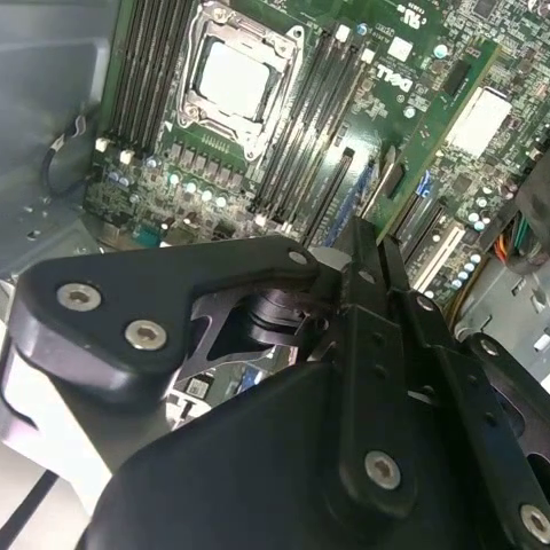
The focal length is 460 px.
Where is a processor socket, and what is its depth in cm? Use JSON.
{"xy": [241, 65], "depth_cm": 31.4}
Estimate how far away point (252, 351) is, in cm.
10.7
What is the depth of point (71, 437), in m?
0.07
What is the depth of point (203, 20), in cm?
30.6
